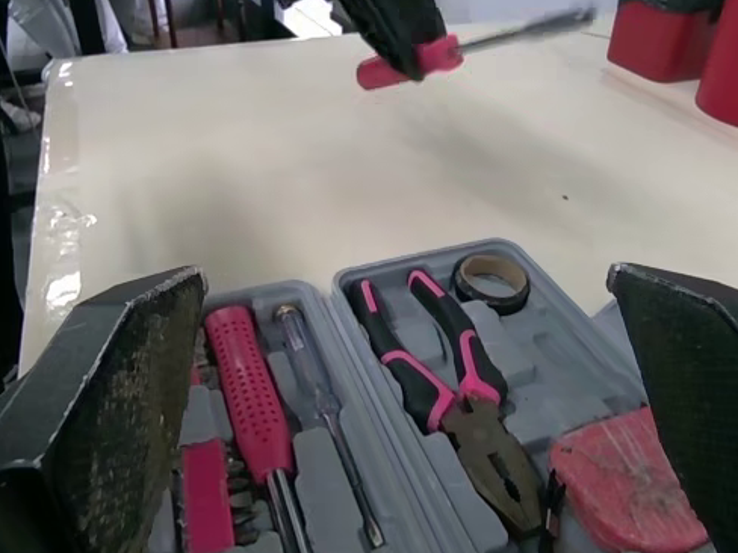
* **greater camera distance (the spot at pixel (x=655, y=355), the spot at pixel (x=304, y=295)):** The spot at pixel (x=304, y=295)
* **the spot at pixel (x=153, y=393) depth (from camera):** 0.077 meters
* **viewer distance to the spot at pixel (x=510, y=236):** 0.406 meters
